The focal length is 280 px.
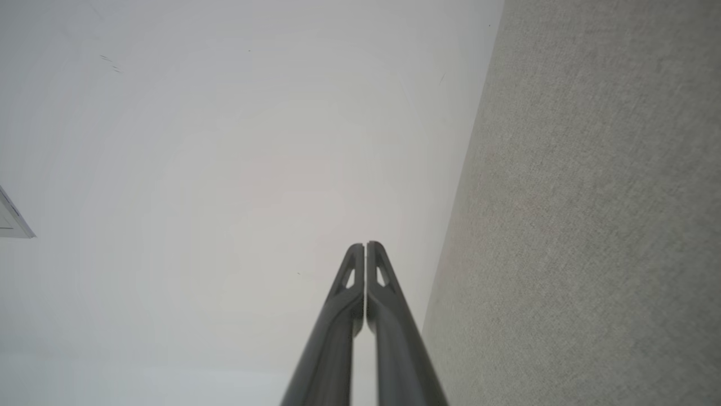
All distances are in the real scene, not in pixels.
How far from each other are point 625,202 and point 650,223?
17 mm

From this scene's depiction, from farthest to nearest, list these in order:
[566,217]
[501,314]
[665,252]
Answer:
[501,314] → [566,217] → [665,252]

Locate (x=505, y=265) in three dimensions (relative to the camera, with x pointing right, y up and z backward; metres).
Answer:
(0.137, -0.060, -0.262)

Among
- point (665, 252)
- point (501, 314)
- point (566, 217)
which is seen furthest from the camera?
point (501, 314)

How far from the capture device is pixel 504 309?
0.851ft

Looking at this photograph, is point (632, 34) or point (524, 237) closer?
point (632, 34)

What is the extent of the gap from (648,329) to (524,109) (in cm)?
18.6

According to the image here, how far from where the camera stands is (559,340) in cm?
18.9

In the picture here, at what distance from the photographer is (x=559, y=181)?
0.195m

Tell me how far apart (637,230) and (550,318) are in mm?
93

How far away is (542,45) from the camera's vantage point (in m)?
0.224

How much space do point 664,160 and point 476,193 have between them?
22.2cm

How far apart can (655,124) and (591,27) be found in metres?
0.085

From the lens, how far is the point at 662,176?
12.7 centimetres

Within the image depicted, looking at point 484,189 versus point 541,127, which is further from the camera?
point 484,189

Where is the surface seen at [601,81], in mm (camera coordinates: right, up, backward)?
(145, 73, -163)

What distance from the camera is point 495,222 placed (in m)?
0.286

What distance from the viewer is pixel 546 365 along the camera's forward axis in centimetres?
20.1

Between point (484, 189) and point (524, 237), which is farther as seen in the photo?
point (484, 189)

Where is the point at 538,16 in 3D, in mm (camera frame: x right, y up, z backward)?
(153, 160, -234)

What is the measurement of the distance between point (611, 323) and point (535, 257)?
7.0cm

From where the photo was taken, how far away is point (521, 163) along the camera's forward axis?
0.796 feet

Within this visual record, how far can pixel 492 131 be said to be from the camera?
1.028 feet
